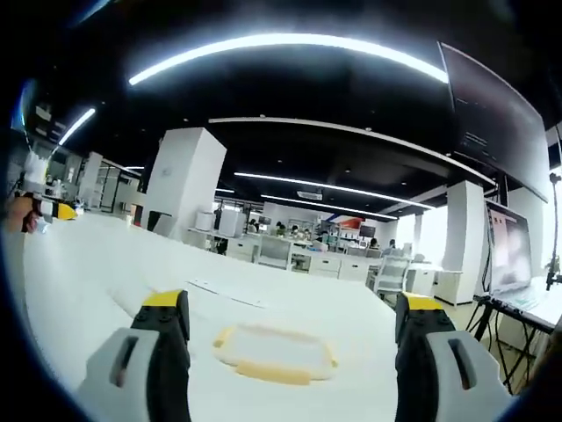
(1) How much distance separates the camera from the spot at x=221, y=74? No need to be exact.
Solution: about 6 ft
(2) How much distance separates the camera from the spot at x=374, y=233? No need to be exact.
Solution: about 16 ft
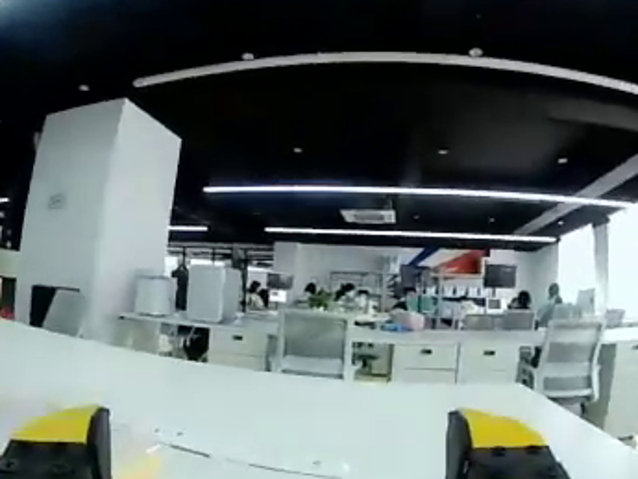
(3) How much distance separates the camera from the spot at x=159, y=233? No need to be exact.
Solution: about 12 ft
(4) How much distance separates the camera from the spot at x=431, y=221? No need to be exact.
Solution: about 19 ft
